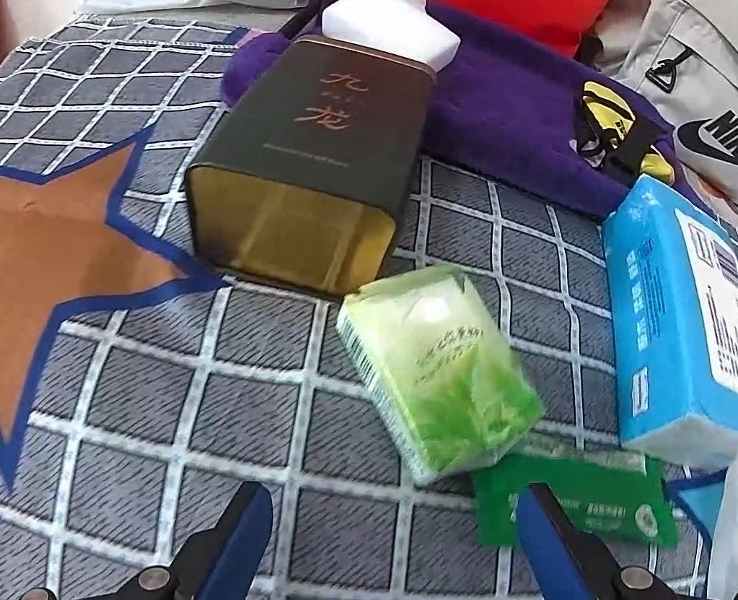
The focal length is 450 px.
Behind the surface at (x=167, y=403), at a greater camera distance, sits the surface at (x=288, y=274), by 0.034 meters.
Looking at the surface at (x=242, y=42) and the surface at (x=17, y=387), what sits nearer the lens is the surface at (x=17, y=387).
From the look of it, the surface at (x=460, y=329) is 0.163 meters from the camera.
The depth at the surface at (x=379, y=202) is 0.144 meters.
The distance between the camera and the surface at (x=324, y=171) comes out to 0.145 meters.
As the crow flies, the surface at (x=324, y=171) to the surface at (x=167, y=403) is 0.100 meters.
